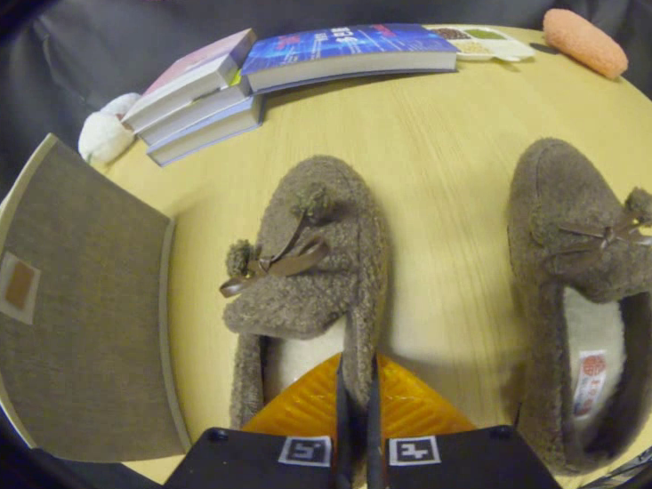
1. Distance from camera: which is greater, pixel (461, 291) or pixel (155, 77)?
It's pixel (155, 77).
2. How much is the distance from pixel (493, 335) to pixel (461, 291)?
Just about 0.040 m.
3. Guess how far pixel (404, 284) is from the lens.
Its depth is about 0.182 m.
4. Is it pixel (477, 449) or pixel (493, 335) that's farther from the camera?
The more distant is pixel (493, 335).
5. Which of the two, pixel (505, 150) or pixel (451, 342), is further from the camera?
Pixel (505, 150) is the farther one.
6. Measure how far pixel (404, 284) and pixel (155, 77) are from each other.
I get 0.886 m.
